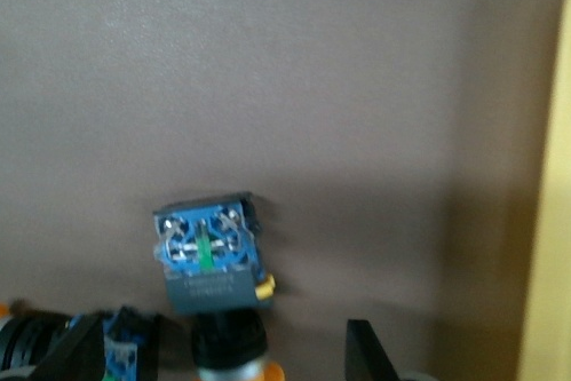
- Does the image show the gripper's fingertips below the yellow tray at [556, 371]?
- no
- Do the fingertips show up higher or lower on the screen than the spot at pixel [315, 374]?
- higher
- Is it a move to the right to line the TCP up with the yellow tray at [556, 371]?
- yes
